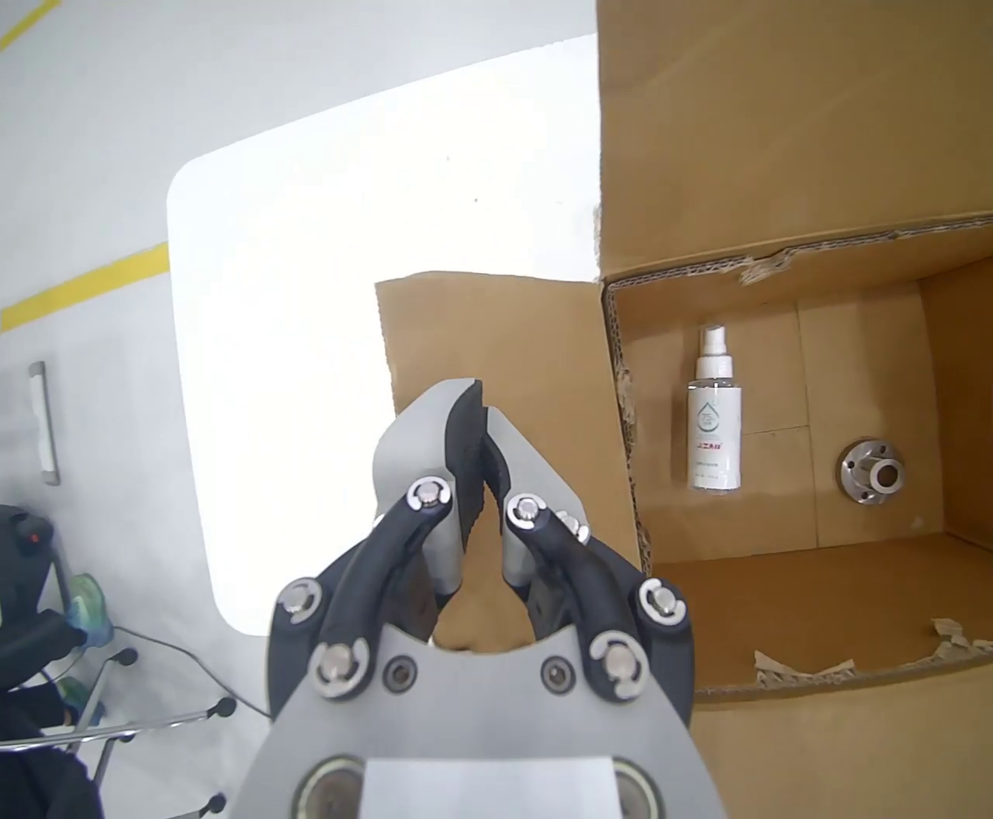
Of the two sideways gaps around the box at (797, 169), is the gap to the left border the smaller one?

No

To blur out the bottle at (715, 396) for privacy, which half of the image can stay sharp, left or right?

Left

